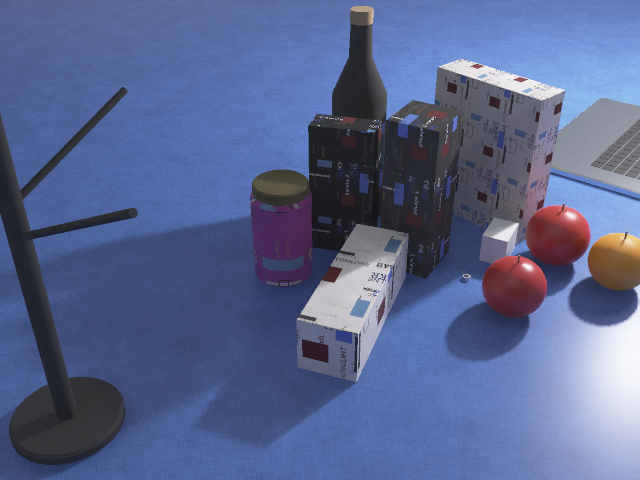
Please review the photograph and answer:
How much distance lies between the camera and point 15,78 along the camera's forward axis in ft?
5.219

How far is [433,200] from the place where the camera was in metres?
0.894

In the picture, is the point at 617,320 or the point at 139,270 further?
the point at 139,270

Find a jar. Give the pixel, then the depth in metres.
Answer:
(282, 227), 0.888 metres

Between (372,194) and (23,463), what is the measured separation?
0.511 metres

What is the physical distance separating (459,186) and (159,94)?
727 mm

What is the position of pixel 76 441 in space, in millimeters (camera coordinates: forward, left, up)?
(710, 236, -196)

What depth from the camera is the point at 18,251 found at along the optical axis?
62.3 cm

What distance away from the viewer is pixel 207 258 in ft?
3.281

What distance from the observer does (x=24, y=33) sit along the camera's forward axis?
186.4 cm

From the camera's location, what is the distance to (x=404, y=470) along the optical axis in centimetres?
69.6

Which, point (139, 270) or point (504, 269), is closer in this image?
point (504, 269)

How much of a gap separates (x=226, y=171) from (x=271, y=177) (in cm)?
32.7

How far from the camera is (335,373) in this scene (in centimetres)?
80.0

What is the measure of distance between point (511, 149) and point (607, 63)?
836 mm

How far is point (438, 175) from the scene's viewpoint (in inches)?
34.81

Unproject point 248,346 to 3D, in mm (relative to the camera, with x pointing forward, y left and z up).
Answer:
(847, 83, -123)

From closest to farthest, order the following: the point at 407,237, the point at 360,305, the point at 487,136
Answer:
the point at 360,305, the point at 407,237, the point at 487,136
